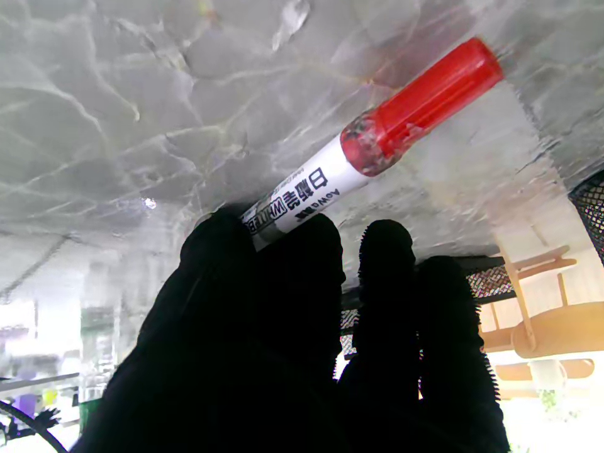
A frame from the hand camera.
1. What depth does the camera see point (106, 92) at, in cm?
Close to 6.3 cm.
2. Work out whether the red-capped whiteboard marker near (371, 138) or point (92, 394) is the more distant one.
Looks like point (92, 394).
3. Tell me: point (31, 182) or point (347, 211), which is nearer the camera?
It's point (31, 182).
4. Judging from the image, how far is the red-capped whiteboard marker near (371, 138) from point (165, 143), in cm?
Close to 4.7 cm.
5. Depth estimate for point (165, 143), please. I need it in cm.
That's 8.1 cm.
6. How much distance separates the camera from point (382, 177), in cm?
12.0 cm from the camera.
